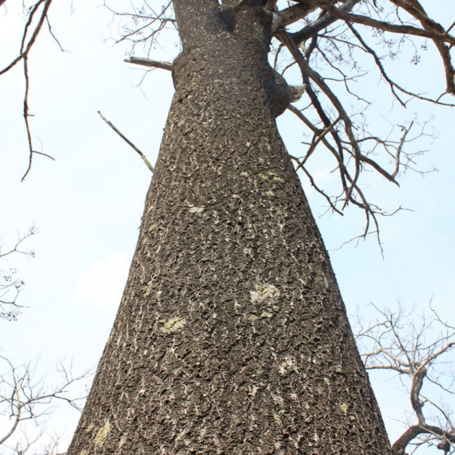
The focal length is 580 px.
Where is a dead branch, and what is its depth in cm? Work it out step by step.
Position in the image: (128, 142)
Endpoints: (98, 110), (154, 171)
Size in pixels = √((154 - 98)² + (171 - 110)²) = 83 px
Real size ≈ 43.8 cm
Distance = focal length × real size / size in pixels = 580 × 43.8 / 83 = 306.1 cm
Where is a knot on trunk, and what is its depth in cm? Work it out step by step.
Position in the image: (284, 94)
Endpoints: (275, 118), (285, 79)
Size in pixels = √((285 - 275)² + (118 - 79)²) = 40 px
Real size ≈ 21.1 cm
Distance = focal length × real size / size in pixels = 580 × 21.1 / 40 = 305.9 cm
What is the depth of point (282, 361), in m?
1.958
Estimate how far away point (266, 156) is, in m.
2.463
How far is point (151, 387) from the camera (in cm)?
196.7
